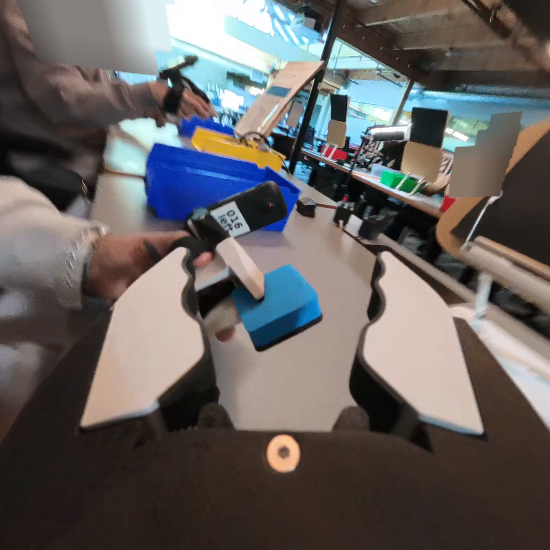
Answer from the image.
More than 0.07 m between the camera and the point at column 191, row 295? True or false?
true
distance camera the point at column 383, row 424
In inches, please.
That's 2.8 in.
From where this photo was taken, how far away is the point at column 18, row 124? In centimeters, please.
It's 80.3 cm away.
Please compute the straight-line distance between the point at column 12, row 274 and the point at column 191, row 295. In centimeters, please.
Around 25.6 cm.
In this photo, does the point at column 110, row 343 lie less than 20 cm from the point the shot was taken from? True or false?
true
